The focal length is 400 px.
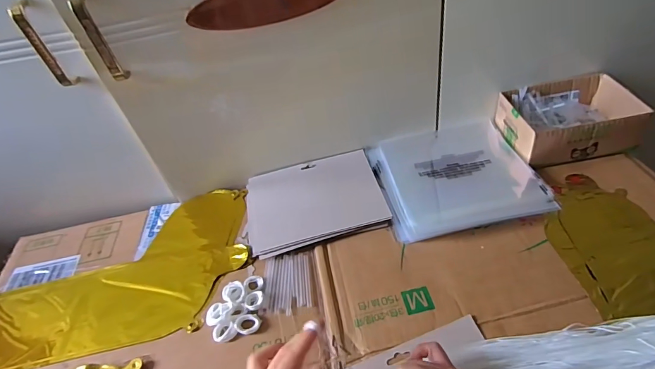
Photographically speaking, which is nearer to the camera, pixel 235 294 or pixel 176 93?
pixel 235 294

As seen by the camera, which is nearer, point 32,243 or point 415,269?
point 415,269

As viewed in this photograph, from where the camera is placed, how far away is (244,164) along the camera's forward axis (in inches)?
27.15

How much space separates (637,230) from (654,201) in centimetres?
7.3

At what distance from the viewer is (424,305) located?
46.8 centimetres

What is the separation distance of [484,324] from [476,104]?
39.9 centimetres

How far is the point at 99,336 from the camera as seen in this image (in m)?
0.516

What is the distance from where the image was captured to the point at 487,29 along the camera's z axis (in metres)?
0.637

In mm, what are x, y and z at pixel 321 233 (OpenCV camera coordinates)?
(-7, 71, 574)

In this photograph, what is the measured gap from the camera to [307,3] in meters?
0.502

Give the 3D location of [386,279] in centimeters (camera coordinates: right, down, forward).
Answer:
(7.6, 12.3, 50.3)

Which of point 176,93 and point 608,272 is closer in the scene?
point 608,272

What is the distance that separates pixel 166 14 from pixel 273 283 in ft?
1.269

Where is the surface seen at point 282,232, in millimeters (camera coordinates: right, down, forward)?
(-65, 71, 583)

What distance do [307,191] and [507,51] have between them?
0.416 meters

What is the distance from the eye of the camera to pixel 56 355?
1.721ft

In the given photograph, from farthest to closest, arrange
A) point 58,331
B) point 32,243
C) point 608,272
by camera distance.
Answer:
point 32,243 > point 58,331 > point 608,272

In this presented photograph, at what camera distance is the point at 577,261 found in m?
0.477

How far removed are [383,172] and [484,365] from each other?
0.325 m

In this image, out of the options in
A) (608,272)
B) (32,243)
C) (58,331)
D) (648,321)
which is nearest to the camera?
(648,321)

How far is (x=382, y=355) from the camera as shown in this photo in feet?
1.414

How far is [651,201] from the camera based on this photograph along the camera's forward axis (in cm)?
52.7

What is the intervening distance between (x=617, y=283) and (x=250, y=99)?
57.1cm
